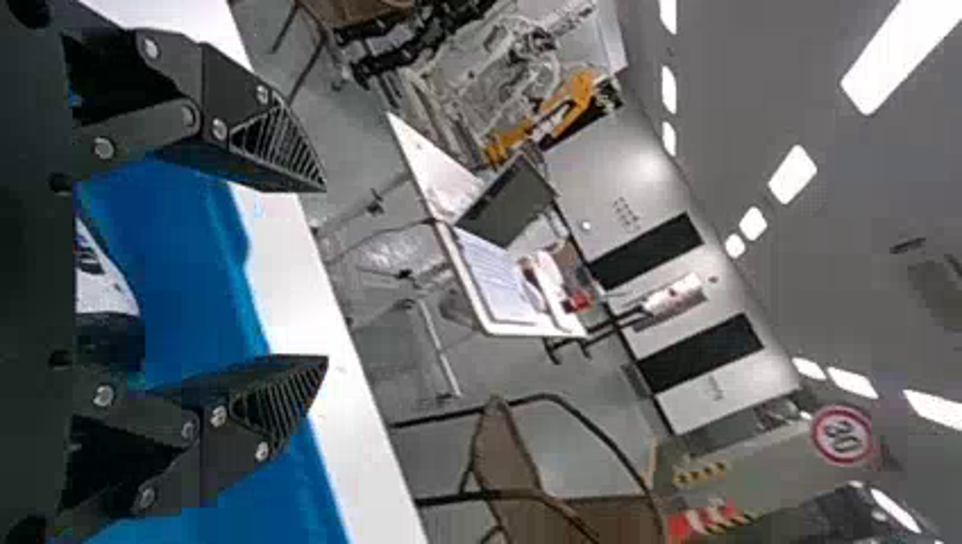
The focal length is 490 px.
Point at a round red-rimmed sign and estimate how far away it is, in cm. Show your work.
Pixel: (842, 443)
Edge pixels: (841, 406), (841, 463)
Size in the image = 463 − 406 = 57 px
True size ≈ 45.4 cm
Depth = focal length × true size ÷ size in the image = 490 × 45.4 ÷ 57 = 390.3 cm
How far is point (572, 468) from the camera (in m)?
3.734
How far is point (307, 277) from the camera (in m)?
0.467
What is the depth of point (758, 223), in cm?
648.8
